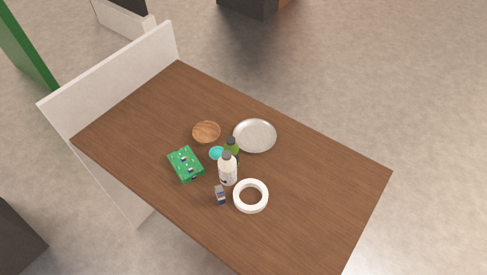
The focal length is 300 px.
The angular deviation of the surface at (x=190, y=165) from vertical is 90 degrees.
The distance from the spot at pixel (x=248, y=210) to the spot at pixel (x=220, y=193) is 10.3 cm.
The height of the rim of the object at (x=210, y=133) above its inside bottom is 3.4 cm.
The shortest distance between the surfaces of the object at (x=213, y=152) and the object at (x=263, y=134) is 4.3 cm.
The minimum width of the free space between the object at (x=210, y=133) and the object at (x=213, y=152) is 1.3 cm.
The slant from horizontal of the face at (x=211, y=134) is 0 degrees.
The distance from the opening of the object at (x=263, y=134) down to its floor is 1.3 cm.
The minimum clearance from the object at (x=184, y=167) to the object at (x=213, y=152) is 4.4 cm.
